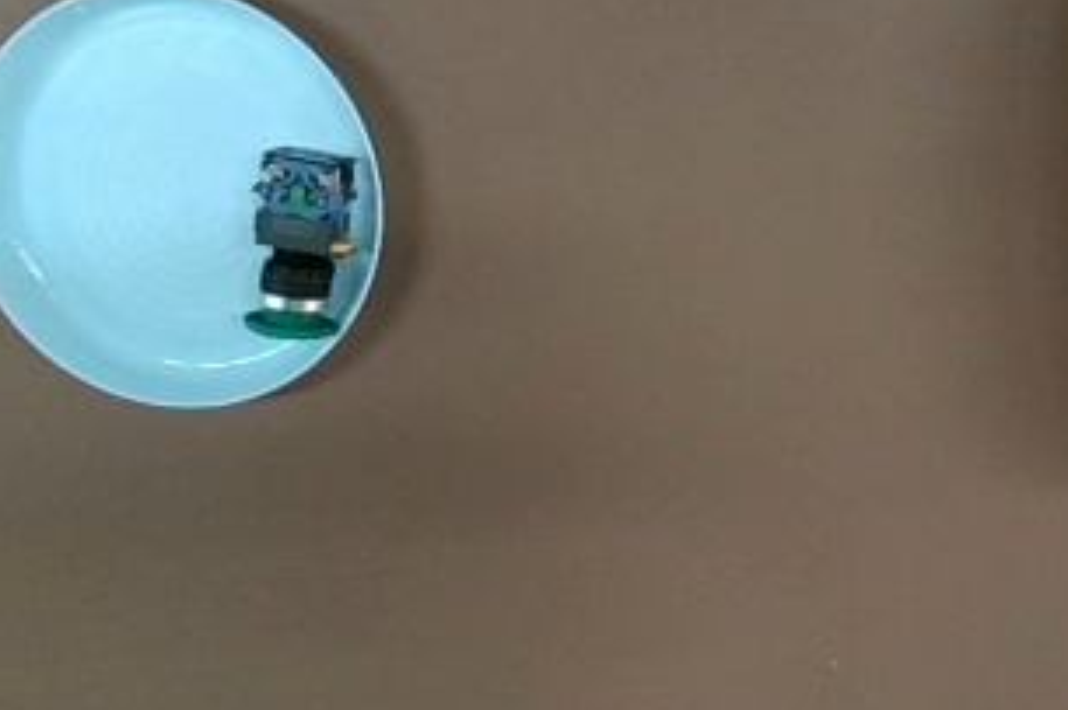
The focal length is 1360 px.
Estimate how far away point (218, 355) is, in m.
0.61
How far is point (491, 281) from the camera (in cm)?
59.9
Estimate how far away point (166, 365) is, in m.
0.61
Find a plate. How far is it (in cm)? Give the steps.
Pixel: (120, 120)
Opposite edges: (11, 37), (325, 351)
Size in the image = sqrt((325 - 11)^2 + (351 - 37)^2) = 444 px
True size: about 18.6 cm
Distance from the camera = focal length * true size / size in the image = 1360 * 18.6 / 444 = 57.0 cm
